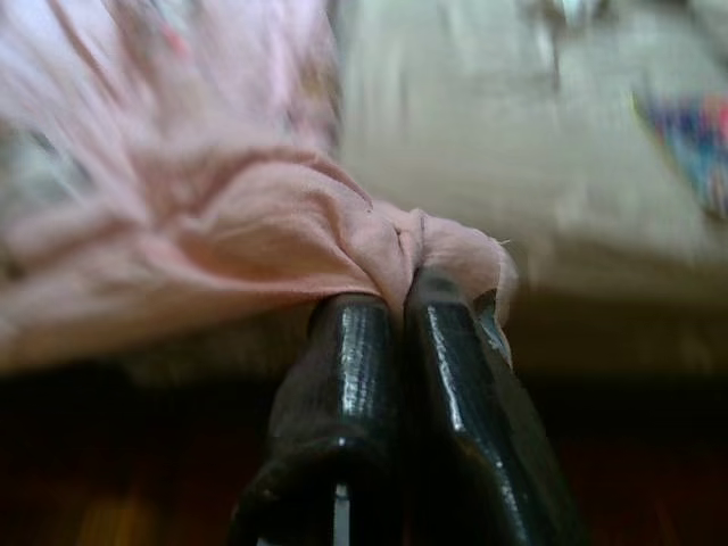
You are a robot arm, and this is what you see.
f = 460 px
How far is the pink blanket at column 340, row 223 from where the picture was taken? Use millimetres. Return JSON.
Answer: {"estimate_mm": 91}
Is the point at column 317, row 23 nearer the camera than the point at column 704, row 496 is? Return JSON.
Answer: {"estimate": true}
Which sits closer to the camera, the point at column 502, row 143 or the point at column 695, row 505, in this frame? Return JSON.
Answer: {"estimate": "point at column 502, row 143"}
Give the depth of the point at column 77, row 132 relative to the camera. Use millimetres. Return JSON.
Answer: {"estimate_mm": 436}
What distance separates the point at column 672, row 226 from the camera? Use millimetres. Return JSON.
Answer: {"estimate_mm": 504}
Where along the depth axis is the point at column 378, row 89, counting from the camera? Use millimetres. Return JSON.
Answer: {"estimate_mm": 604}
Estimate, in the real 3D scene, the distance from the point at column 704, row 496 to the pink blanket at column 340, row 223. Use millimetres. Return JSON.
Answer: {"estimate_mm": 1054}
